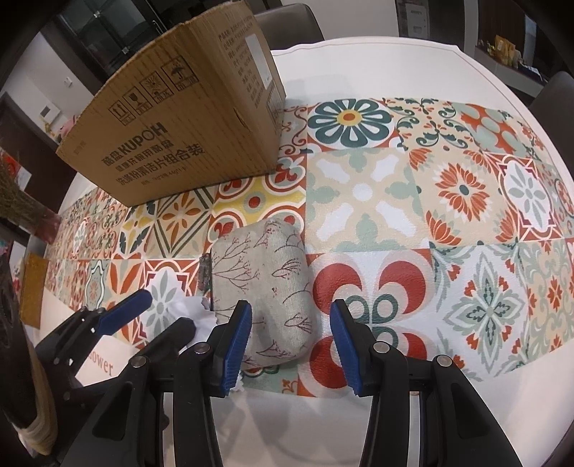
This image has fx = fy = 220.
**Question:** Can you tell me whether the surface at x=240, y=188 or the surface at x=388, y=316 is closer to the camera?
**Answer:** surface at x=388, y=316

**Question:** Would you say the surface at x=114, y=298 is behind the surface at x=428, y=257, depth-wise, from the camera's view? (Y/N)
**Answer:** Y

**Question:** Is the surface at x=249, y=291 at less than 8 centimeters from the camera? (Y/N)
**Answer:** N

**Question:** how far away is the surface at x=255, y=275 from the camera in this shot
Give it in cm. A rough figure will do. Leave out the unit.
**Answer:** 14

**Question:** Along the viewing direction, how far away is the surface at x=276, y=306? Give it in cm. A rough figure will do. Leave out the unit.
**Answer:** 12

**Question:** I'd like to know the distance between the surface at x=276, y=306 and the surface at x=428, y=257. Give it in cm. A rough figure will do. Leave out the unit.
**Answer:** 11

